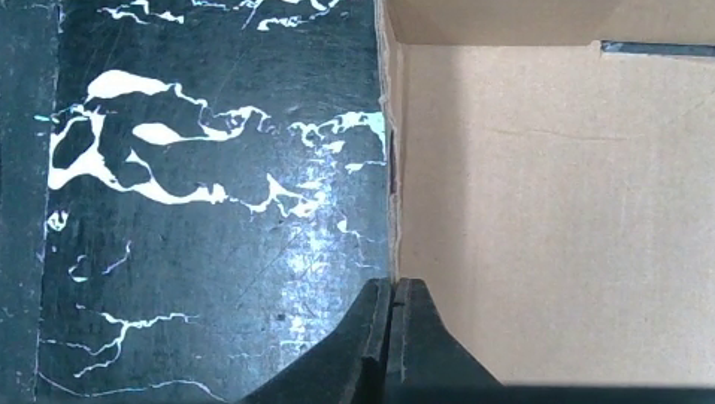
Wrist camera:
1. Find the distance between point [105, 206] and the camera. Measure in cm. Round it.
21
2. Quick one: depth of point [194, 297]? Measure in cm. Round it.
21
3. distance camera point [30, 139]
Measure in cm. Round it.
22
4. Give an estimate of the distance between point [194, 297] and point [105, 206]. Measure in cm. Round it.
4
